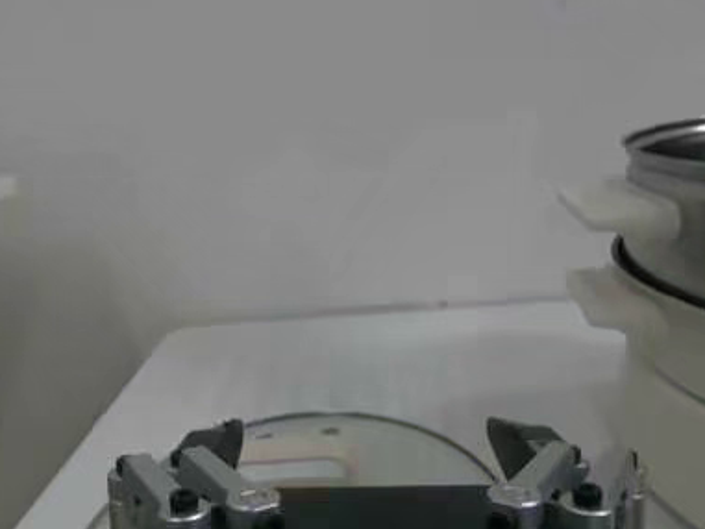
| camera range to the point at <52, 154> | 696 mm |
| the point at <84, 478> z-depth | 460 mm |
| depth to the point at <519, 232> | 704 mm |
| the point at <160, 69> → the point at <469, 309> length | 440 mm |
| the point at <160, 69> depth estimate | 663 mm |
